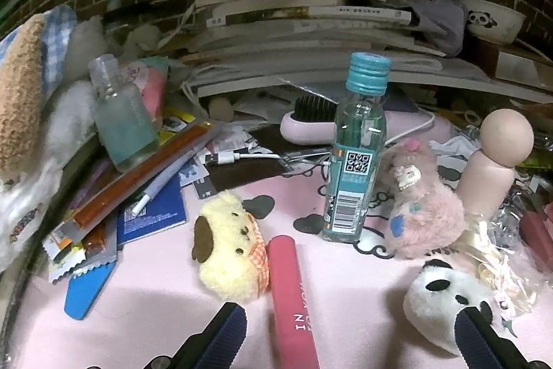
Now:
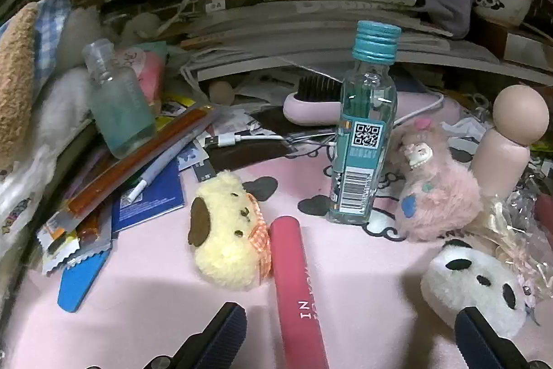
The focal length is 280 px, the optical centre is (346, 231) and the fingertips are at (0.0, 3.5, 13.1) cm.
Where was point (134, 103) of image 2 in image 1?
[138, 120]
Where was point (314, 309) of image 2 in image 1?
[308, 321]
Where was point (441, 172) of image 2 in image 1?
[428, 194]
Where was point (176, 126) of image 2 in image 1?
[177, 142]
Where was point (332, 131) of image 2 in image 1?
[326, 151]
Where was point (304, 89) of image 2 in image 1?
[300, 109]
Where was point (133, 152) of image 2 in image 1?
[136, 166]
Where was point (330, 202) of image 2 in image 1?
[323, 221]
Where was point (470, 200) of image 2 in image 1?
[454, 221]
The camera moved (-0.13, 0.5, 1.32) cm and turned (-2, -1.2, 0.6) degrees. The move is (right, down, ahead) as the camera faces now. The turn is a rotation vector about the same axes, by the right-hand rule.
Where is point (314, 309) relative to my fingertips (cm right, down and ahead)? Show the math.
Match in image 1: (308, 321)
Lens distortion: small
Corrected for the turn = (308, 321) rotated by (2, 1.2, -0.6) degrees = (315, 310)
Parallax in x = 315 - 314 = 1 px, too small to triangulate
Depth ≈ 11.7 cm
Right of the camera ≈ -1.4 cm
Down from the camera ≈ 3.4 cm
From the fingertips = (right, down, depth) - fingertips = (-1.4, 3.4, 11.7) - (0.0, 3.5, 13.1) = (-1.4, -0.1, -1.4) cm
If I closed now, would that point be between the fingertips? yes
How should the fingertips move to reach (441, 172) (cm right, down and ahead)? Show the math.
Match in image 1: (428, 194)
Lens distortion: too large to triangulate
Depth ≈ 15.5 cm
Right of the camera ≈ 5.6 cm
Down from the camera ≈ -3.4 cm
From the fingertips = (right, down, depth) - fingertips = (5.6, -3.4, 15.5) - (0.0, 3.5, 13.1) = (5.6, -6.9, 2.4) cm
If I closed now, would that point be between the fingertips? no
